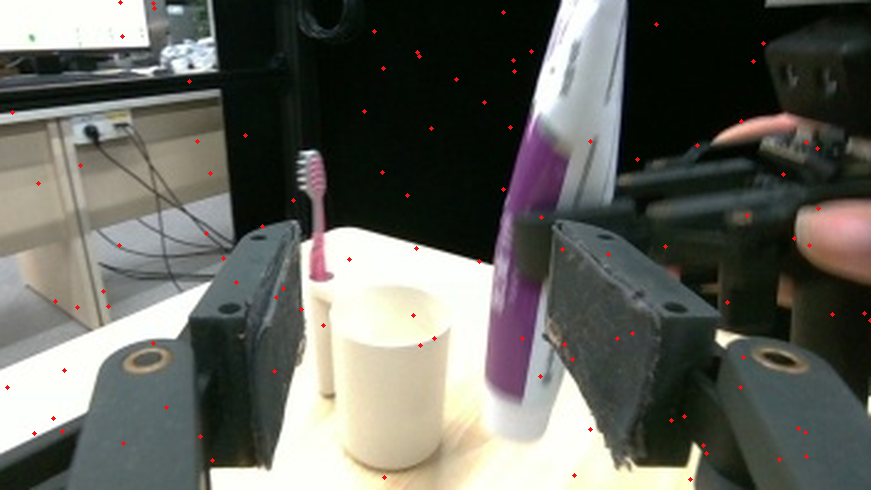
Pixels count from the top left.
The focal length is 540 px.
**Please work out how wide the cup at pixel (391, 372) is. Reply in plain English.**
The breadth of the cup at pixel (391, 372) is about 6.5 centimeters.

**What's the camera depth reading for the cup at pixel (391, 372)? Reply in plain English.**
The cup at pixel (391, 372) sits 30.2 centimeters from the camera.

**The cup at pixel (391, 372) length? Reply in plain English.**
The maximum extent of the cup at pixel (391, 372) is roughly 11.4 centimeters.

